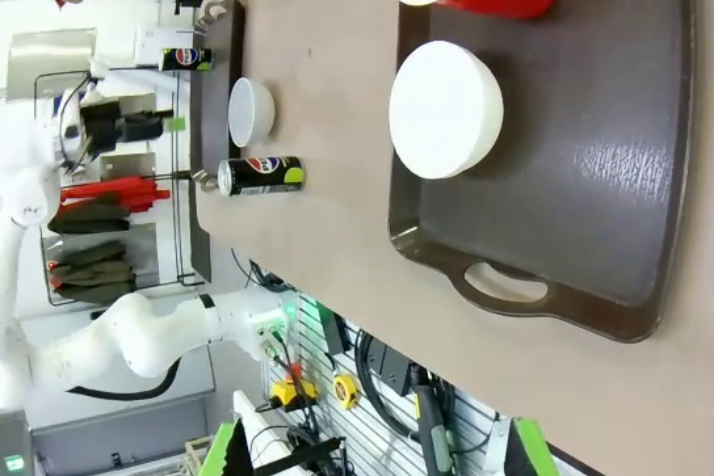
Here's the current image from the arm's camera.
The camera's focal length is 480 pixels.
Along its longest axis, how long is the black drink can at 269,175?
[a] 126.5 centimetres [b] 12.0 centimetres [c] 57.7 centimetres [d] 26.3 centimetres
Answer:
[b]
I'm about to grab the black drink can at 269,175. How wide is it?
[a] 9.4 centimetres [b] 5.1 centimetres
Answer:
[b]
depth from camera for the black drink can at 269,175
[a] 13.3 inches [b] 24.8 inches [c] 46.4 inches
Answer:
[b]
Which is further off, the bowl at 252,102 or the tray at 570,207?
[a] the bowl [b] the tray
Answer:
[a]
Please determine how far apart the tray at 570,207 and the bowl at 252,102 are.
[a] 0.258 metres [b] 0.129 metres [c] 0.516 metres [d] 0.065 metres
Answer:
[c]
